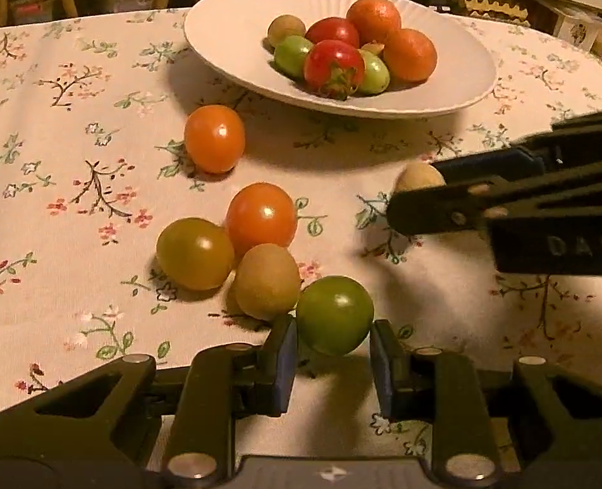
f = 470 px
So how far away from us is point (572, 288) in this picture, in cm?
20.4 cm.
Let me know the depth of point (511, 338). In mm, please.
Roughly 185 mm.
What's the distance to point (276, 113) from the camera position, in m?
0.279 m or so.
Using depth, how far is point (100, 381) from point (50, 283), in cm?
That's roughly 11.1 cm.
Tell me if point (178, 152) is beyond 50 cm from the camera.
no
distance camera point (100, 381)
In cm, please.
Its depth is about 8.9 cm.
